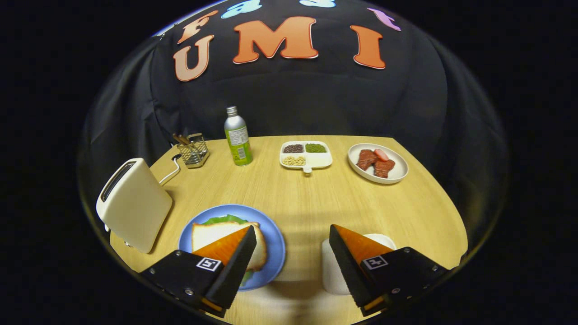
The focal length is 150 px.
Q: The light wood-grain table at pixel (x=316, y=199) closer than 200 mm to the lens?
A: No
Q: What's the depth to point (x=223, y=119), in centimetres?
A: Maybe 65.7 cm.
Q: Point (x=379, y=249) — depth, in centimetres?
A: 8.1 cm or so.
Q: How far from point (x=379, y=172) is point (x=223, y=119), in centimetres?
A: It's about 72.8 cm.
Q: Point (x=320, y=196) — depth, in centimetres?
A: It's roughly 34.2 cm from the lens.
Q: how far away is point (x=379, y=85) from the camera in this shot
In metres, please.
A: I'd estimate 0.485 m.
